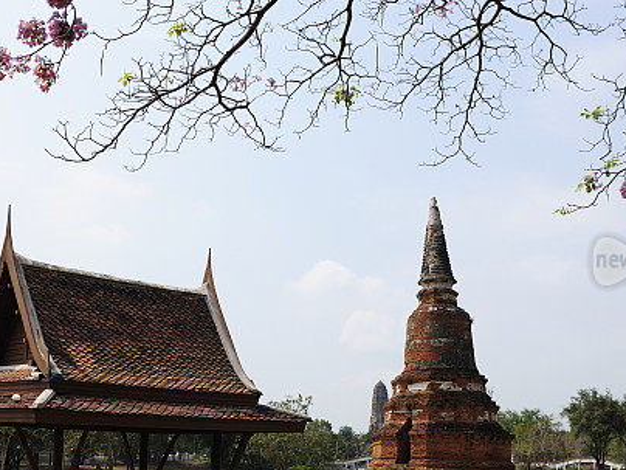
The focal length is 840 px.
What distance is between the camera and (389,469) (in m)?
38.2

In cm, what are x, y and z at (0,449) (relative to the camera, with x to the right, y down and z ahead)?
(-2135, 1465, 5730)

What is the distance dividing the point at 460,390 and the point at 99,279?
26.8 m

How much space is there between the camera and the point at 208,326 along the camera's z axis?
48.2ft

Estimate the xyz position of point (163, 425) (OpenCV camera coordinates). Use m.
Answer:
(-2.12, 2.71, 11.90)

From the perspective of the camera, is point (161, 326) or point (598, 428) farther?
point (598, 428)

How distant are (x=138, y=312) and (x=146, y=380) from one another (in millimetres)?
1928

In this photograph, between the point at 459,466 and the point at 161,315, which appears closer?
the point at 161,315

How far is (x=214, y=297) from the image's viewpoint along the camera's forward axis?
15.1 meters

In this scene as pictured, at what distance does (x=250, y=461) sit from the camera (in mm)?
59007

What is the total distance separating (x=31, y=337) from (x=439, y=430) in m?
27.6

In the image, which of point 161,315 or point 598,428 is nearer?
point 161,315

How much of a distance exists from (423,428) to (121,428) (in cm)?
2678

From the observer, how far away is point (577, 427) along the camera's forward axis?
207 ft

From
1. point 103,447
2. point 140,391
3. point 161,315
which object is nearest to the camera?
point 140,391

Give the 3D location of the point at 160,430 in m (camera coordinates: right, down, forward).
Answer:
(-2.22, 2.85, 12.20)

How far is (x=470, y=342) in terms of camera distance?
39.8 m

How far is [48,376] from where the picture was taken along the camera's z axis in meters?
11.2

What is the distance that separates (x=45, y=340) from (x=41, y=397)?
4.25 ft

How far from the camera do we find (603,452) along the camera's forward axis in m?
63.3

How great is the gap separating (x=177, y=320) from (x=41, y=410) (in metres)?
3.96

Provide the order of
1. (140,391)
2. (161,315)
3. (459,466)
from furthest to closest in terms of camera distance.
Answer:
(459,466)
(161,315)
(140,391)

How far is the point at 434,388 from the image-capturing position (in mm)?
38152
